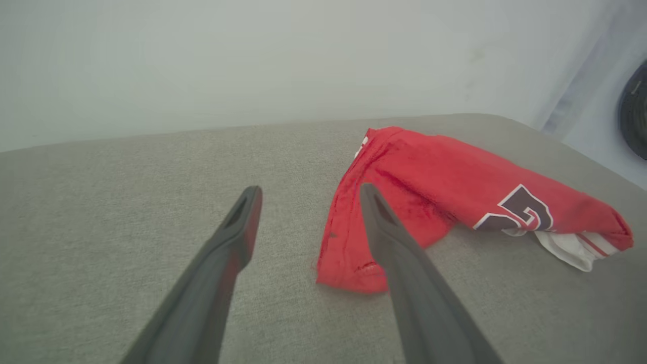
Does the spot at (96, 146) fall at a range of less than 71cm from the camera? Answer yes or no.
Yes.

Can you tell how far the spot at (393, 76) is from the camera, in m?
0.655m or so.

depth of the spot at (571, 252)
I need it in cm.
Its depth is about 24.8cm.

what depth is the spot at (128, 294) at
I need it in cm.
Looks like 18.0cm.

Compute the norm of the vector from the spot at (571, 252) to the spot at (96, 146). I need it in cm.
Looks like 60.8cm.

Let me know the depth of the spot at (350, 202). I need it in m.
0.259m.

